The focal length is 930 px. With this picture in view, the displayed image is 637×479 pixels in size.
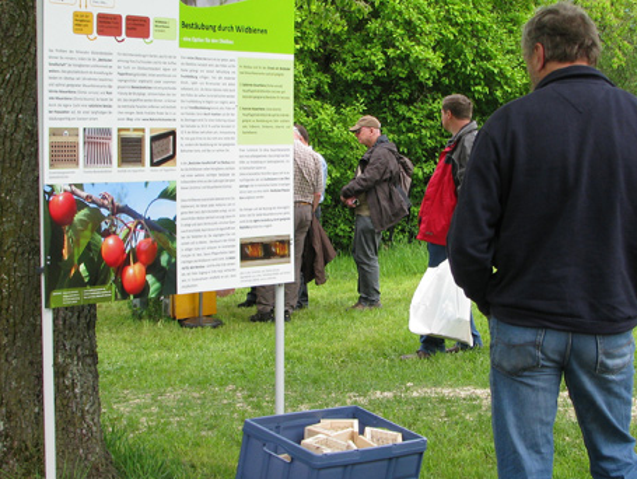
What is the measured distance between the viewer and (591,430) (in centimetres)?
294

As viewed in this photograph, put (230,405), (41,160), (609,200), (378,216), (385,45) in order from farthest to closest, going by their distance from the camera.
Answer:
(385,45), (378,216), (230,405), (41,160), (609,200)

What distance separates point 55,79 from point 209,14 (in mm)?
761

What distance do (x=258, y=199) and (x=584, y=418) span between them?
6.10ft

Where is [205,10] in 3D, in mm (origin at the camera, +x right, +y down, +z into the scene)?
(-474, -959, 3906)

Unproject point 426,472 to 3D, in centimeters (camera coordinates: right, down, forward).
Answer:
(56, 120, 482)

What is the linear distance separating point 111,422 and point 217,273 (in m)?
1.58

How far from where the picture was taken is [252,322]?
32.1 ft

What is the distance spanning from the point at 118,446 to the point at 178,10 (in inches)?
85.3

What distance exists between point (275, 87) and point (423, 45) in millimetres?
13434

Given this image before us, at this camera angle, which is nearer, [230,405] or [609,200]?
[609,200]

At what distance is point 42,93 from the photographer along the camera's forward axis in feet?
11.3

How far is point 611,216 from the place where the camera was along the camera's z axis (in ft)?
9.17

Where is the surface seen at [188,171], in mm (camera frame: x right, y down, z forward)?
(-547, -287, 3954)

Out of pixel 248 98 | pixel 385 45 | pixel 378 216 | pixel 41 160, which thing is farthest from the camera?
pixel 385 45

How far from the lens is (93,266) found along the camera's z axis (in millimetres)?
3665

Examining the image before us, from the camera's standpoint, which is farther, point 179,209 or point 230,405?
point 230,405

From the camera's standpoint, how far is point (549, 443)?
291cm

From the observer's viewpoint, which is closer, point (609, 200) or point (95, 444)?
point (609, 200)

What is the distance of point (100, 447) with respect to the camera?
4372mm

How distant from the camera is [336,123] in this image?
16895 millimetres

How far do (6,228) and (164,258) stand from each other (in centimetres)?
64

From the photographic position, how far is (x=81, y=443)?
4259 millimetres
